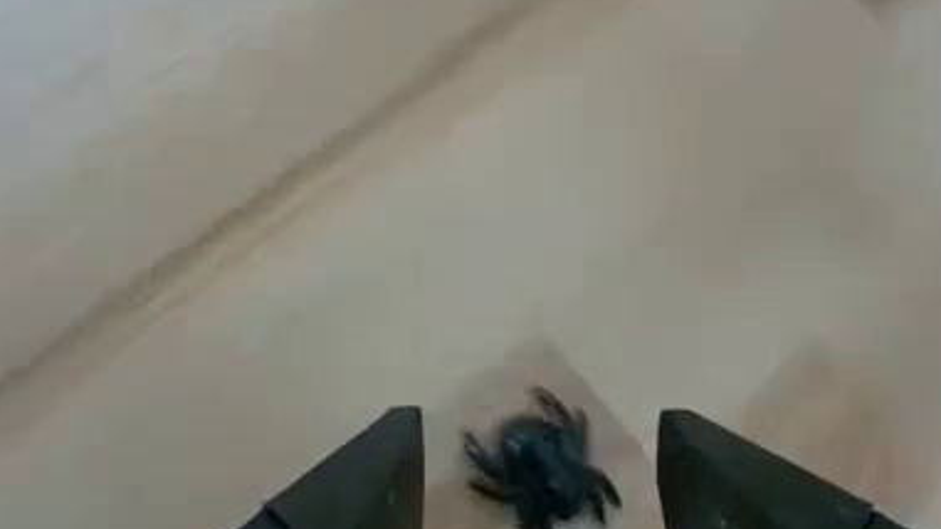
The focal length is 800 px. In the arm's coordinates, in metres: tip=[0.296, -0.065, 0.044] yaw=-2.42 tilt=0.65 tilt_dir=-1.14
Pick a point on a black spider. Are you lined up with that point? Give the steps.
Black spider: pixel (539, 478)
Going straight down, the gripper lands at: (466, 469)
Gap right in the image ≈ 0.015 m
Gap up in the image ≈ -0.001 m
Image right, in the arm's axes = (cos(yaw), sin(yaw)) = (cos(-2.42), sin(-2.42)) = (-0.751, -0.661)
Image up, in the arm's axes = (-sin(yaw), cos(yaw)) = (0.661, -0.751)
Move = gap right * image right + gap up * image up = 0.015 * (-0.751, -0.661) + (-0.001) * (0.661, -0.751) = (-0.012, -0.009) m
New position = tip + move = (0.296, -0.065) + (-0.012, -0.009) = (0.284, -0.074) m
Distance to move = sqrt((-0.012)^2 + (-0.009)^2) = 0.015 m
Lined up (within 0.02 m)? 0.015 < 0.02, so yes
